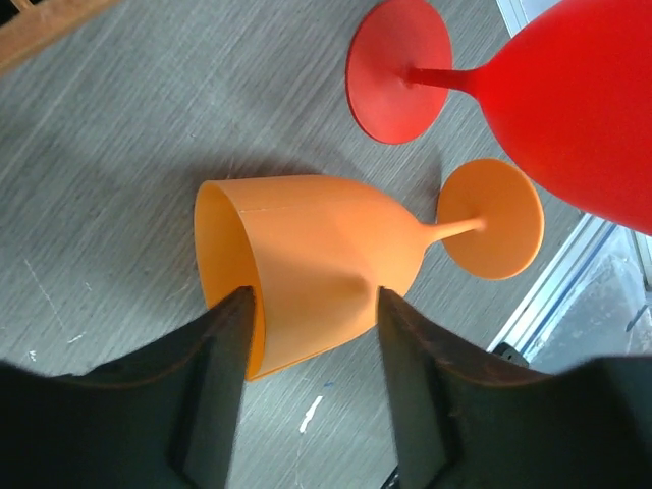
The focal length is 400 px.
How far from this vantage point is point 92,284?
176 millimetres

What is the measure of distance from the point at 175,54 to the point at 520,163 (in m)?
0.140

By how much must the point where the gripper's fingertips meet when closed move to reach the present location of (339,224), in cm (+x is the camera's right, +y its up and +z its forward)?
(0.9, 2.7, 0.1)

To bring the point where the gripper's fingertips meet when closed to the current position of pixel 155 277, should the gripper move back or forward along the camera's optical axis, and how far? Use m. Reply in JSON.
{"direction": "forward", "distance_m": 0.040}

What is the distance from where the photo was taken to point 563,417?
0.043 metres

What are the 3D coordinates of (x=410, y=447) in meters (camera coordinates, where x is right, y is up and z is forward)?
(0.023, -0.051, 0.101)

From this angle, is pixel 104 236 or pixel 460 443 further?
pixel 104 236

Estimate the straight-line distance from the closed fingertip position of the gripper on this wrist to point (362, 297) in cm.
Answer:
1.9

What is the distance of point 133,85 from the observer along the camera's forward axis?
0.156 m

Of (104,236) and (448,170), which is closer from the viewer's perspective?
(104,236)

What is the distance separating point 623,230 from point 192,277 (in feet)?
1.536

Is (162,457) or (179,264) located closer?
(162,457)

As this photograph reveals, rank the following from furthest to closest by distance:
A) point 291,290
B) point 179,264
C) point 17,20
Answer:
point 179,264
point 291,290
point 17,20

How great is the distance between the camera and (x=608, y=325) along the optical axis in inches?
20.74

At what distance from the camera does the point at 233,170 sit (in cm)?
19.0

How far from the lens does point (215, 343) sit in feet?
0.323

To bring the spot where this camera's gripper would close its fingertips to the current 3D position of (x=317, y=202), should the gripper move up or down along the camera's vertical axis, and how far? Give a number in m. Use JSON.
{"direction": "up", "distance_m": 0.036}

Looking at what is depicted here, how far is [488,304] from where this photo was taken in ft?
1.172

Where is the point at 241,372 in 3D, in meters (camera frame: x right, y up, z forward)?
(-0.026, -0.041, 0.132)

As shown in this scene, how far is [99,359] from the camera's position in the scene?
19.0 centimetres

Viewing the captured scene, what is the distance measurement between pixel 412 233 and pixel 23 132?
0.513 feet

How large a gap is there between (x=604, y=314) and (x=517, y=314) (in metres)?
0.206

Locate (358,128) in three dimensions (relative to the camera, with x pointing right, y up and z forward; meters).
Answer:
(0.020, 0.065, 0.218)

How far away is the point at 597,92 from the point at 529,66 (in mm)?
26

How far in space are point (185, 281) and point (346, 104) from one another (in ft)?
0.402

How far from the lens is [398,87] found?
218 mm

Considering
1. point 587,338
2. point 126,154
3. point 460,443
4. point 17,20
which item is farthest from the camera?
point 587,338
